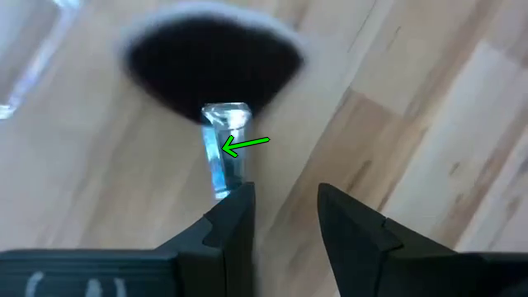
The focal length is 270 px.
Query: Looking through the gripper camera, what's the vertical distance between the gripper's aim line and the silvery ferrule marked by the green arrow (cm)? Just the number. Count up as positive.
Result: +1.9
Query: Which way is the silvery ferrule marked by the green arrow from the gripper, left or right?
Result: left
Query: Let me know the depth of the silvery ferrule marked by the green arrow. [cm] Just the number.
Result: 11.0
